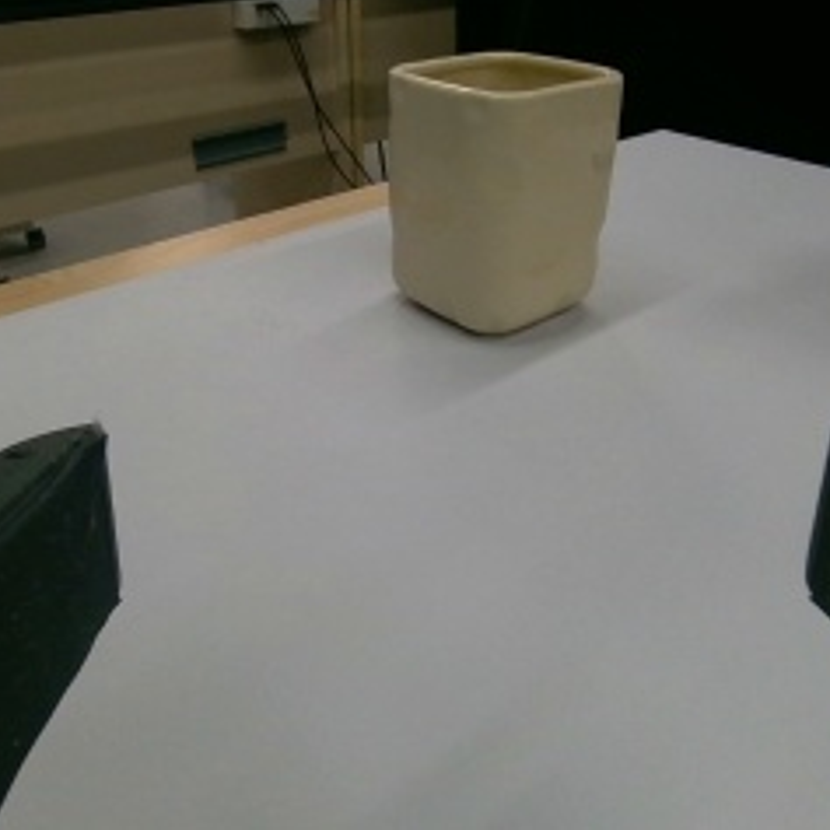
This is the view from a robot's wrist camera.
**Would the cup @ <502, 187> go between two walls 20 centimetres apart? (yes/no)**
yes

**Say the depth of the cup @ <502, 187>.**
approx. 30.6 centimetres

